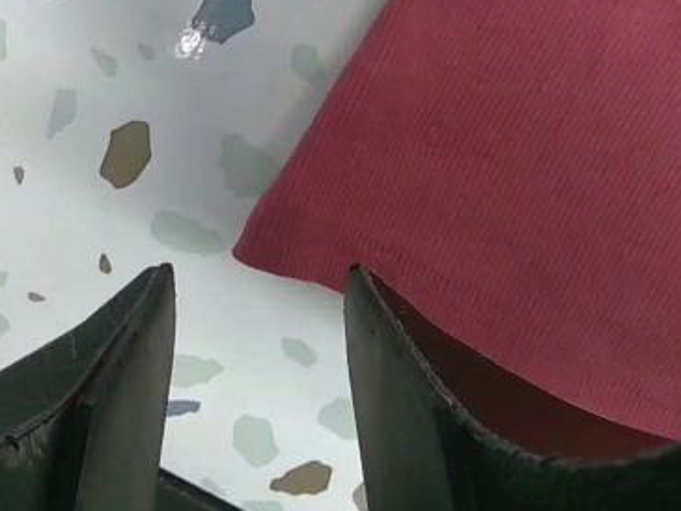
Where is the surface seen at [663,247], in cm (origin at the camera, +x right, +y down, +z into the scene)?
(8.1, -0.2, 19.3)

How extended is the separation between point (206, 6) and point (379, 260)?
0.08 m

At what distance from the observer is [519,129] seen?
7.18 inches

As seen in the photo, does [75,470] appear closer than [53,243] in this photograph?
Yes

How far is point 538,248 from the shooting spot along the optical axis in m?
0.19

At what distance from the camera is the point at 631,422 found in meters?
0.21

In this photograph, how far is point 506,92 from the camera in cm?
17.9

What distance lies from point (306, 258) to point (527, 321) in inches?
2.36

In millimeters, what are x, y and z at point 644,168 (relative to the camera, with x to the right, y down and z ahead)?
(74, -22, 186)

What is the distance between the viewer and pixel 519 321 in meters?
0.20

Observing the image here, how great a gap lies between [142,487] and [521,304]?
0.386 ft

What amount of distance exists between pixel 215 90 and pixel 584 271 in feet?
0.34

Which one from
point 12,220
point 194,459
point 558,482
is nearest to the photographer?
point 558,482

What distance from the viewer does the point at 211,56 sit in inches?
7.06

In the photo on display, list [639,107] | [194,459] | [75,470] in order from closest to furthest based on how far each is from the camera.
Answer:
[75,470] < [639,107] < [194,459]

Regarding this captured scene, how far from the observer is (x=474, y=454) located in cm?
6.3

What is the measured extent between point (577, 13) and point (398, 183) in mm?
58

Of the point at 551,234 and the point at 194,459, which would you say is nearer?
the point at 551,234

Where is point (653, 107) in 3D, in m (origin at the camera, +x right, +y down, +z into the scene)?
(0.074, -0.035, 0.179)

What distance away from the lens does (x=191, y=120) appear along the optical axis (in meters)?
0.19

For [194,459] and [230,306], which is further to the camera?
[194,459]

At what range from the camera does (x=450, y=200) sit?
19.0 centimetres

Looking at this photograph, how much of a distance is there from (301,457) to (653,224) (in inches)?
4.73
